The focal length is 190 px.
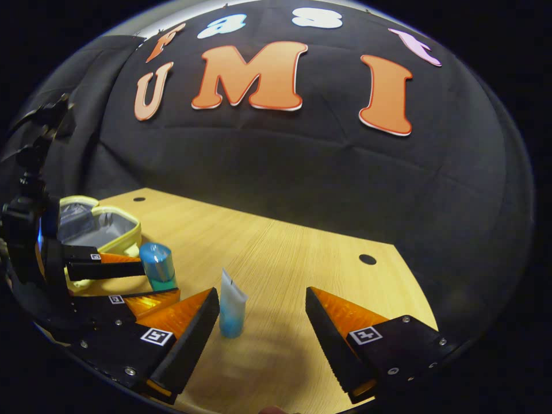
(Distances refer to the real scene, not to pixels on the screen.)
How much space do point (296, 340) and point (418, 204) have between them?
538 mm

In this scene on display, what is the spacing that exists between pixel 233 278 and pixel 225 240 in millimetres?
150

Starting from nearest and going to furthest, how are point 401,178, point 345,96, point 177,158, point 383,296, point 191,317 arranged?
point 191,317 → point 383,296 → point 345,96 → point 401,178 → point 177,158

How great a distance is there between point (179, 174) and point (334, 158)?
563 mm

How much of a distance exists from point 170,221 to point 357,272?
21.38 inches

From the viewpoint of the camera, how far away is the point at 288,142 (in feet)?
1.614

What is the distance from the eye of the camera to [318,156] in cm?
49.0

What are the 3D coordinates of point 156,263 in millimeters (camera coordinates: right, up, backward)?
(-123, -66, -153)

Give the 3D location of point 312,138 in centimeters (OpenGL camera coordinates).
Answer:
(10.3, 21.4, -47.0)

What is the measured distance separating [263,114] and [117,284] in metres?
0.591

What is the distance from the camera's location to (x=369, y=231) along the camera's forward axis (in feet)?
1.787

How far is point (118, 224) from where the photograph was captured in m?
0.339

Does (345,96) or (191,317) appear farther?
(345,96)

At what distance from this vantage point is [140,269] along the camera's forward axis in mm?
171

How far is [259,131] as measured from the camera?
1.631ft

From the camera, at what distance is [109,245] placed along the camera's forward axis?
8.76 inches

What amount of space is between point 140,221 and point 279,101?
0.580 metres

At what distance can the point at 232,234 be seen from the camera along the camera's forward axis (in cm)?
48.5

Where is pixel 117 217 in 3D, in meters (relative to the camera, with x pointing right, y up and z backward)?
(-0.399, -0.026, -0.337)

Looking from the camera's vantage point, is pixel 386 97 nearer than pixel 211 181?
Yes

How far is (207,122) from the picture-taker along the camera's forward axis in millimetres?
519

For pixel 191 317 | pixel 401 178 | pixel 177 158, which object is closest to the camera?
pixel 191 317

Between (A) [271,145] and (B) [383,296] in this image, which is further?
(A) [271,145]
